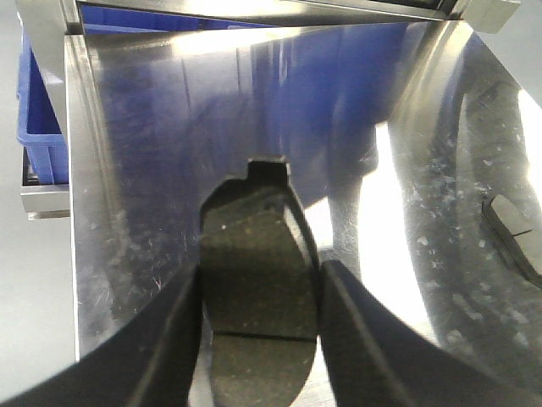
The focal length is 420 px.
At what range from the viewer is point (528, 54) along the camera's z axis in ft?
7.106

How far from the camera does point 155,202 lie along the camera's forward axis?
1.343 feet

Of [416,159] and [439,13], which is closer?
[416,159]

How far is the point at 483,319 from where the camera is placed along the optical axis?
1.269ft

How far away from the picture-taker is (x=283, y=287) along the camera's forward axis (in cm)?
11.2

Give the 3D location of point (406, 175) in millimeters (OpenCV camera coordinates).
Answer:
(165, -10, 476)

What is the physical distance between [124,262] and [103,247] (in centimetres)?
2.4

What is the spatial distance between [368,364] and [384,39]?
633 mm

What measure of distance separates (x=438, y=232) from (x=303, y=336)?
36.0 centimetres

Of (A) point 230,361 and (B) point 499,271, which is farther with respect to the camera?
(B) point 499,271

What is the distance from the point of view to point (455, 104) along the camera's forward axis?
0.560 metres

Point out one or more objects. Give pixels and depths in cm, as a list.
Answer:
- steel table (152, 126): 46.5 cm

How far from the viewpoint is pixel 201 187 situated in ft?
1.398

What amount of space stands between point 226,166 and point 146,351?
0.378m

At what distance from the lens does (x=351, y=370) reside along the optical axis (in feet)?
0.284

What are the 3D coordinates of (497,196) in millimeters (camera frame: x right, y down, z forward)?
(259, 13, 460)

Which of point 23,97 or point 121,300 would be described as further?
point 23,97

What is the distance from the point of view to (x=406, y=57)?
0.611 m
